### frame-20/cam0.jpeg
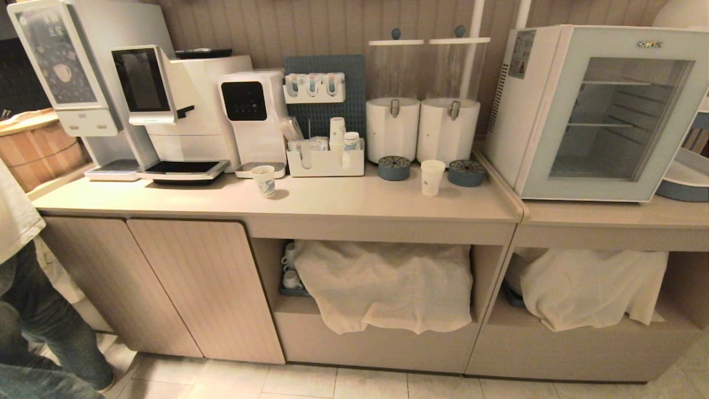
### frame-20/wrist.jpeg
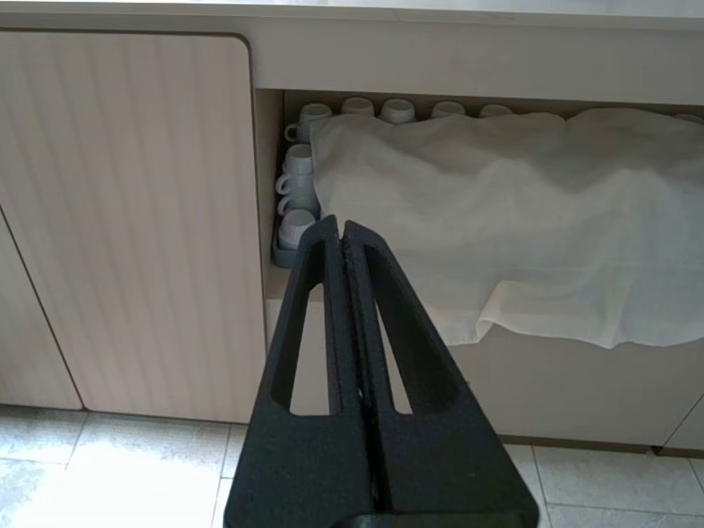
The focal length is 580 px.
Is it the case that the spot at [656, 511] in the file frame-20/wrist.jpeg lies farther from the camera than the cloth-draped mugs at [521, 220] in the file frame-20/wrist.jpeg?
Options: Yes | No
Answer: Yes
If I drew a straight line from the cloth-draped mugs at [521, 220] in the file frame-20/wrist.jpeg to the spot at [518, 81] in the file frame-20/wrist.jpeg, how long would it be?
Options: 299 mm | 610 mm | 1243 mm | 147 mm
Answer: 299 mm
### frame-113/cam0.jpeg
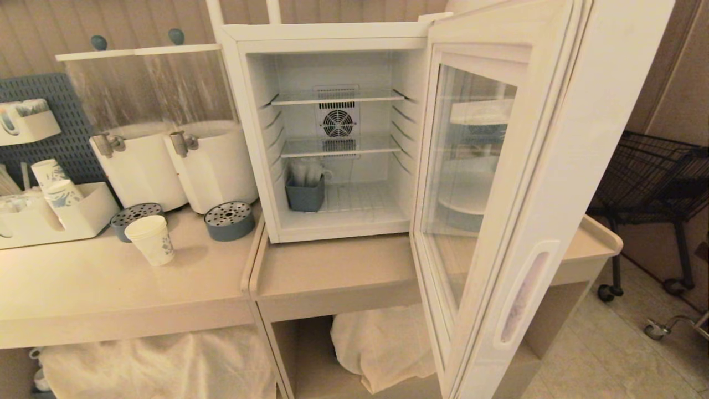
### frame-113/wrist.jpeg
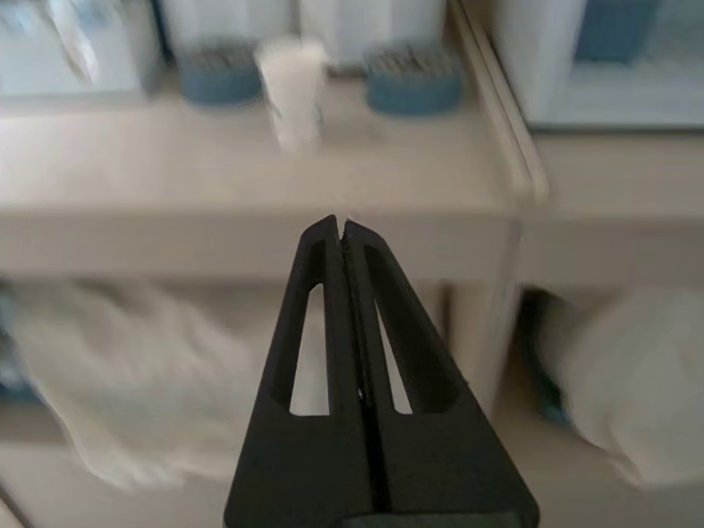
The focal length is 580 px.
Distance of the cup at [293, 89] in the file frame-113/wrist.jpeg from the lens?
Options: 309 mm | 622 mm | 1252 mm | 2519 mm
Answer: 622 mm
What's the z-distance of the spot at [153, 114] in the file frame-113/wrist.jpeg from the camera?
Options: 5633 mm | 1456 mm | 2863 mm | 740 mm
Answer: 740 mm
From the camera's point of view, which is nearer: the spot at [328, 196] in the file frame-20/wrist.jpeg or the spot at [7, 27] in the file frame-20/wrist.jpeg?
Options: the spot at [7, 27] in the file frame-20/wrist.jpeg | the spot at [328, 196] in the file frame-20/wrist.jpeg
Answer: the spot at [7, 27] in the file frame-20/wrist.jpeg
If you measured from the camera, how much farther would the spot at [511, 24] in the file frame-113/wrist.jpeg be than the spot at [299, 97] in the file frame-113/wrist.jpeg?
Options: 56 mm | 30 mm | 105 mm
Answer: 105 mm
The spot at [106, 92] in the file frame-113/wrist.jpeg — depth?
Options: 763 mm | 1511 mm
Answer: 763 mm
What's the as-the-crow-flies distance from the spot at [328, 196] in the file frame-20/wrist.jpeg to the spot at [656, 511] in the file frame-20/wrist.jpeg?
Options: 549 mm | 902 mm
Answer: 902 mm
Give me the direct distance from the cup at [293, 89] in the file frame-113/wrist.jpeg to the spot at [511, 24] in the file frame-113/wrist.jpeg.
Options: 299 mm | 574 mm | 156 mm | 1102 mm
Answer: 299 mm
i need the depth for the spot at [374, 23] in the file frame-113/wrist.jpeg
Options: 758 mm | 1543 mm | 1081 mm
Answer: 758 mm
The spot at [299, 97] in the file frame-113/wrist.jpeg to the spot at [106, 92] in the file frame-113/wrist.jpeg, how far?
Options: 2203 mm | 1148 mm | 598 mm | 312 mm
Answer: 312 mm
